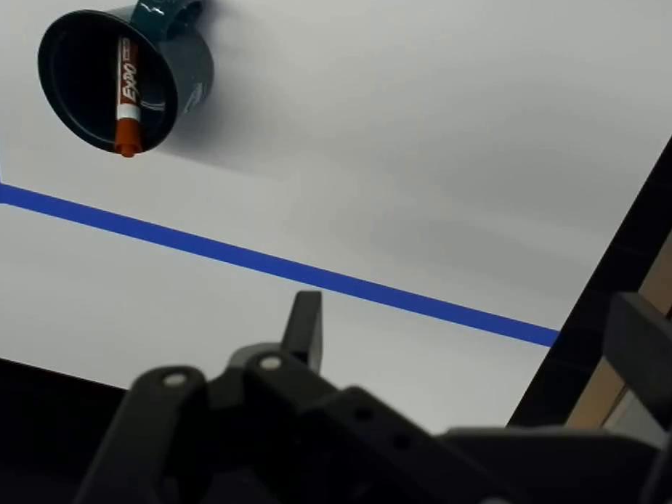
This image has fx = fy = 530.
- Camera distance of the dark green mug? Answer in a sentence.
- It's 16.7 in away.
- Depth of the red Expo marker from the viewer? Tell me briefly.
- Depth: 16.3 in.
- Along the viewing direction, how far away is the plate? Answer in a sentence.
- No plate in view, so I can't say.
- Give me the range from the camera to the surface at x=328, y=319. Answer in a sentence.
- It's roughly 23.3 in from the lens.
